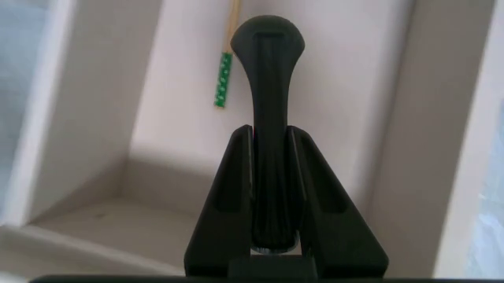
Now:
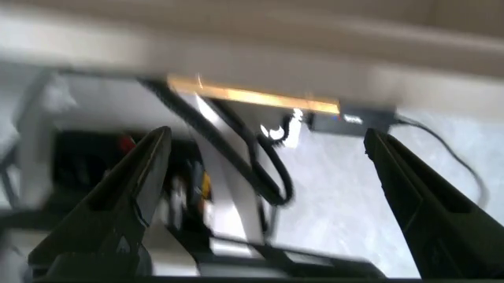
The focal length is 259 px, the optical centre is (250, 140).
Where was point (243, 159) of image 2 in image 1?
out of view
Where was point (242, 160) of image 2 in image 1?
out of view
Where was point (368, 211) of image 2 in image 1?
out of view
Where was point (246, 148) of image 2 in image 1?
out of view
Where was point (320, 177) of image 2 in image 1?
out of view
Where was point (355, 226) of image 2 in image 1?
out of view
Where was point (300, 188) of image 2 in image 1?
out of view
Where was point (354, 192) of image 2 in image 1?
out of view
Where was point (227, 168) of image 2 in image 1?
out of view
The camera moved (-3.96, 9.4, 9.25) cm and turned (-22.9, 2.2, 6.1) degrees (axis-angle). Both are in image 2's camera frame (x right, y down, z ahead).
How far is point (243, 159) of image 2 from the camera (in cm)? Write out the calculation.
In image 1: out of view, so can't triangulate
Depth by eye ~ 49.9 cm
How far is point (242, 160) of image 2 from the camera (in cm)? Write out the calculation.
In image 1: out of view, so can't triangulate
Depth by eye ~ 49.2 cm
